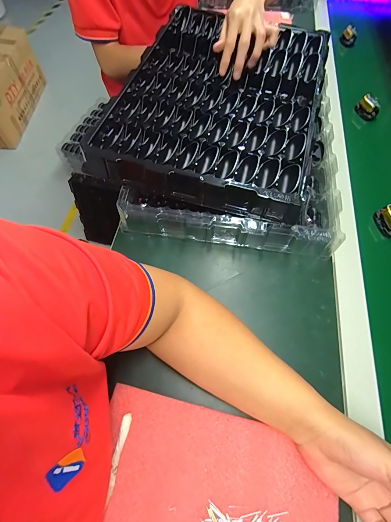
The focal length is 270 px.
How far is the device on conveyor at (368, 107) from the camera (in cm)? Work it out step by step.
Endpoints: (375, 98), (360, 117)
Actual size ≈ 5.2 cm
Size in the image = √((375 − 360)² + (117 − 98)²) = 24 px
Depth = focal length × actual size ÷ size in the image = 270 × 5.2 ÷ 24 = 58.5 cm
